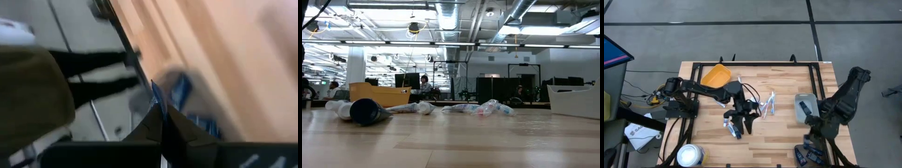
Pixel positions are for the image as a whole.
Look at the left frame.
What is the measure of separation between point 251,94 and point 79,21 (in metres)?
2.14

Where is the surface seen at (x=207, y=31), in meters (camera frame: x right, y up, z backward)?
(0.105, 0.096, -0.267)

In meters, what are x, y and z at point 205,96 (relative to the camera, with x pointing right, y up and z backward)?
(0.107, -0.022, -0.286)

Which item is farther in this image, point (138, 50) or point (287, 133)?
point (138, 50)

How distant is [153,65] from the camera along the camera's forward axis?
340 millimetres

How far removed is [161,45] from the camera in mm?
322

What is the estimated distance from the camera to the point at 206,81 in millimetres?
281

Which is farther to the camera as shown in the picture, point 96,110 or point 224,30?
point 96,110

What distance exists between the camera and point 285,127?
0.741 ft

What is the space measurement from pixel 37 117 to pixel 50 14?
2.39 metres

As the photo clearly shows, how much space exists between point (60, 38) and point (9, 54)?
6.641ft

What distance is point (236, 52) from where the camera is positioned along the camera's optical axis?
247 mm

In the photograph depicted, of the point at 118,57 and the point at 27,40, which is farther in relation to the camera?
the point at 27,40

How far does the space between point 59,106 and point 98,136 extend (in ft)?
4.14

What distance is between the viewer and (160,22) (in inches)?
12.38

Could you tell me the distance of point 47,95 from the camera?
632 millimetres

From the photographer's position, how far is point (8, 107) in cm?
52.0
